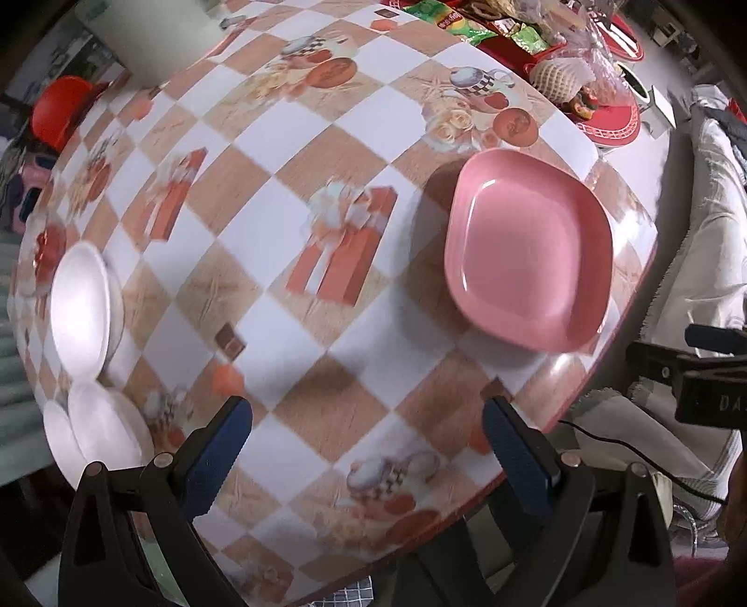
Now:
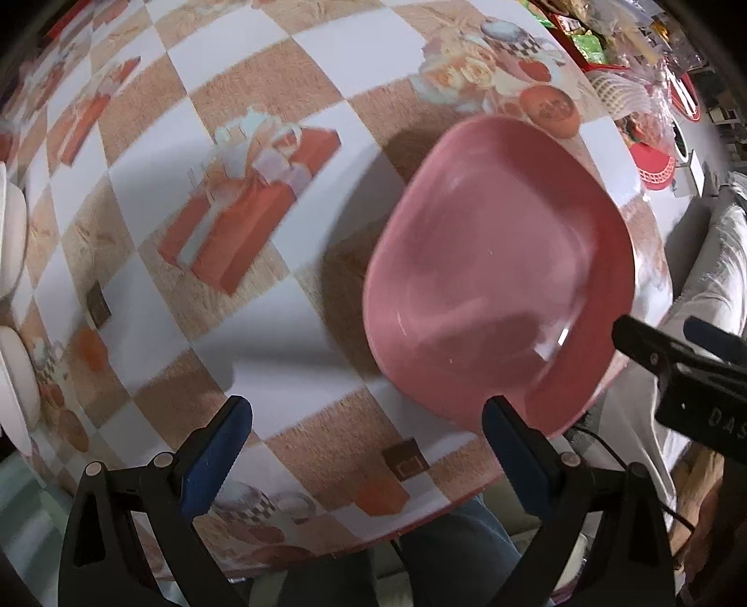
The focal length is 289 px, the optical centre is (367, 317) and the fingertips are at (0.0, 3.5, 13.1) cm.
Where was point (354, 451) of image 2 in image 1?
[460, 397]
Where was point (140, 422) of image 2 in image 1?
[280, 431]
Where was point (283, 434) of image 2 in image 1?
[406, 399]
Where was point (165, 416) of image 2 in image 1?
[306, 416]
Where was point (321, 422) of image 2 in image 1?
[433, 380]
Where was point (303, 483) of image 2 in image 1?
[427, 438]
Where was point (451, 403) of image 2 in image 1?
[524, 337]
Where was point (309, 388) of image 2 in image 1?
[420, 356]
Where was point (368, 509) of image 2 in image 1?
[480, 449]
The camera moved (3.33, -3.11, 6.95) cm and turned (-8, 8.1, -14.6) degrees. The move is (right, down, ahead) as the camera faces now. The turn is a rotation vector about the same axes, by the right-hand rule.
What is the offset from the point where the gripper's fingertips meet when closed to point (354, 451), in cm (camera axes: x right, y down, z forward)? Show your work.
In image 1: (460, 397)
Lens distortion: small
With the camera's turn undone = (460, 397) rotated by (8, -8.1, 14.6) degrees = (398, 368)
Disparity in y = 368 − 451 = -83 px
Pixels from centre = 368 − 317 = 51 px
Depth = (focal length × move down − pixels from centre × move ahead) ÷ disparity = (289 × (-3.11) − 51 × 6.95) ÷ (-83) = (-898.79 − 354.45) ÷ (-83) = -1253.24 ÷ (-83) = 15.1 cm
Right of the camera ≈ -0.7 cm
Down from the camera ≈ 7.5 cm
From the fingertips = (right, down, depth) − fingertips = (-0.7, 7.5, 15.1) − (0.0, 3.5, 13.1) = (-0.7, 4.0, 2.0) cm
Between the fingers? no
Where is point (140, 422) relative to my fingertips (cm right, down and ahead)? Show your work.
In image 1: (280, 431)
Lens distortion: too large to triangulate
Estimated depth ≈ 13.8 cm
Right of the camera ≈ -15.1 cm
Down from the camera ≈ 7.0 cm
From the fingertips = (right, down, depth) − fingertips = (-15.1, 7.0, 13.8) − (0.0, 3.5, 13.1) = (-15.1, 3.5, 0.7) cm
Between the fingers? no
